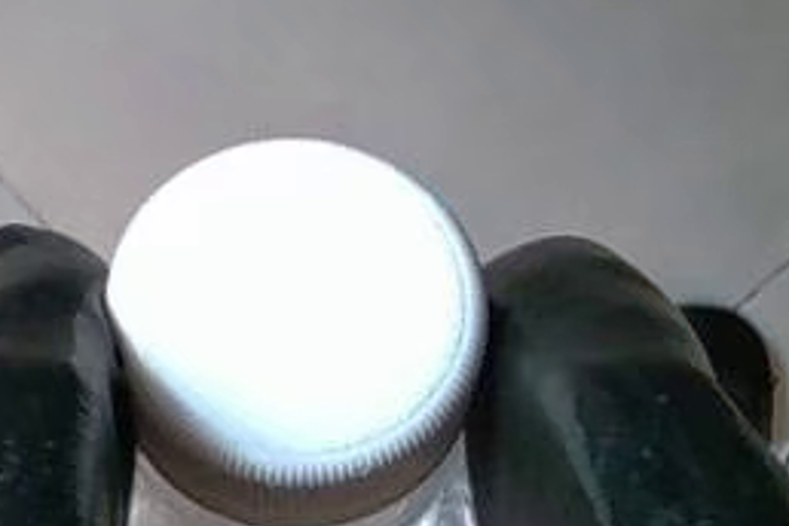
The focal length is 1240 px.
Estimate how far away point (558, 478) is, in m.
0.071
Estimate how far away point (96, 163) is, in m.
0.655
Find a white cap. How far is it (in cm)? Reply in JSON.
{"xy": [298, 288], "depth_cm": 8.7}
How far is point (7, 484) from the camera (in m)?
0.063
